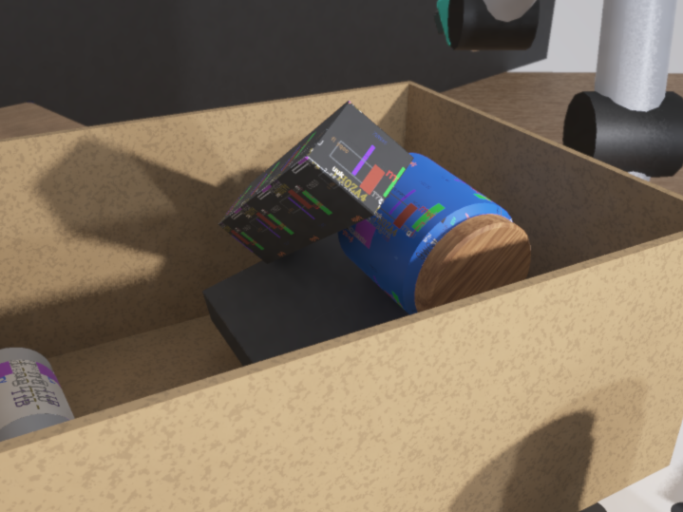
Q: Hey, which is nearer the camera, the spot at (x=428, y=154) or the box at pixel (x=318, y=186)?
A: box at pixel (x=318, y=186)
Q: Is the jar at pixel (x=437, y=241) less than 20 cm away from where the picture was taken? (Y/N)
A: N
Q: The spot at (x=614, y=193) — depth in cm? A rough figure will do.
A: 48
Q: Distance from camera to the spot at (x=654, y=401) minus distance to the spot at (x=309, y=452): what is it in cm? A rough figure will do.
A: 13
Q: In this picture, how far from the camera is the spot at (x=299, y=425) in cm? A rough figure will do.
A: 31
Q: The spot at (x=330, y=248) is less than 90 cm from camera, true? (Y/N)
A: Y
Q: please estimate depth for the spot at (x=606, y=469)
Measure in cm. A rough figure will do.
A: 46
